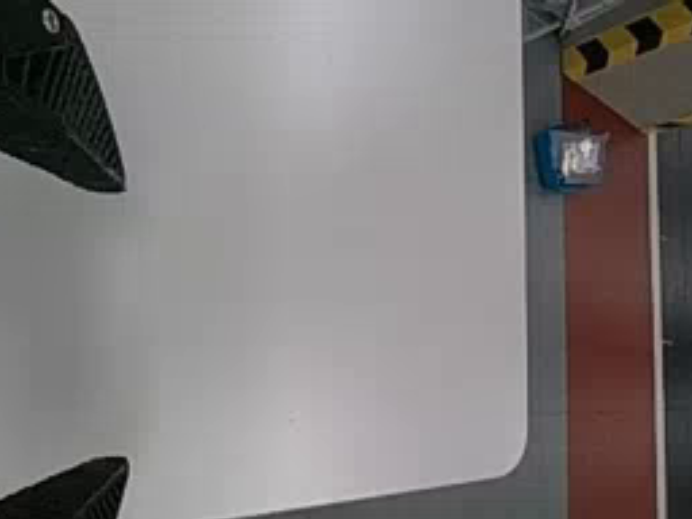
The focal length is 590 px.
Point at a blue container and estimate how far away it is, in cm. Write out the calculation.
Pixel: (552, 160)
Edges: (571, 128), (571, 187)
Size in pixels = 187 - 128 = 59 px
Actual size: about 20.3 cm
Distance = focal length * actual size / size in pixels = 590 * 20.3 / 59 = 203.0 cm
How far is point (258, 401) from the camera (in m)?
0.312
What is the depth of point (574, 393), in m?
2.177
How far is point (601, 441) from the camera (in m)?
2.300
